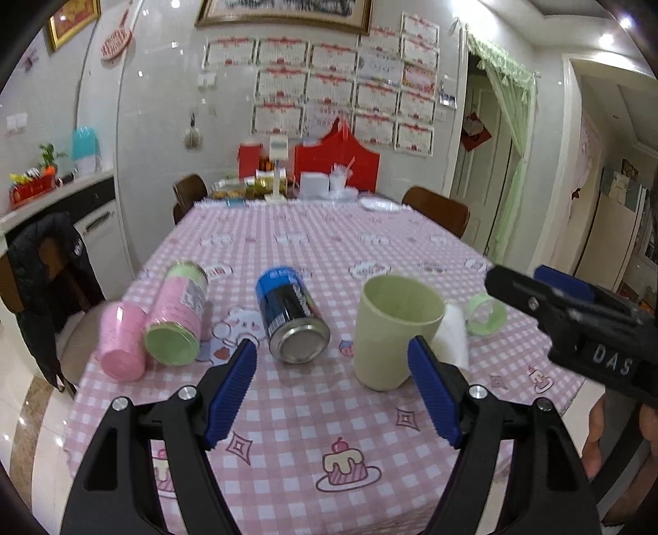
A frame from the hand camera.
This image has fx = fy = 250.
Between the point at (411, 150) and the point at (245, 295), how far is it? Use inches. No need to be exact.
57 in
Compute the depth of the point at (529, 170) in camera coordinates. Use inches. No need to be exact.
64 in
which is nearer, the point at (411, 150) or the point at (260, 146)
the point at (260, 146)
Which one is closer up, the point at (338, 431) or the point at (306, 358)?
the point at (338, 431)
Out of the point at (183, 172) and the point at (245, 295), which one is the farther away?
the point at (183, 172)
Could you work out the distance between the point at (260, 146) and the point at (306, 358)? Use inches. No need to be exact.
44 in
